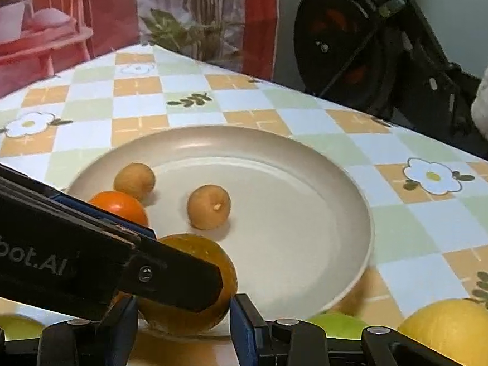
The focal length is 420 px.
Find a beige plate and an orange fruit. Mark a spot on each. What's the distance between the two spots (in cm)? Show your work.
Beige plate: pixel (296, 235), depth ≈ 25.9 cm
Orange fruit: pixel (126, 202), depth ≈ 24.2 cm
Gap across the image ≈ 10.8 cm
Depth gap = 25.9 − 24.2 = 1.7 cm
Straight-line distance = √(gap across the image² + depth gap²) = √(10.8² + 1.7²) = 10.9 cm
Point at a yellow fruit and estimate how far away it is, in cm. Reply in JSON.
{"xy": [460, 331], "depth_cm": 14.1}
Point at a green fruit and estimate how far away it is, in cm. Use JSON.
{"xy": [340, 326], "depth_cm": 16.3}
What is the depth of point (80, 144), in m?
0.372
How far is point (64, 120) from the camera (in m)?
0.413
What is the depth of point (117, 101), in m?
0.442
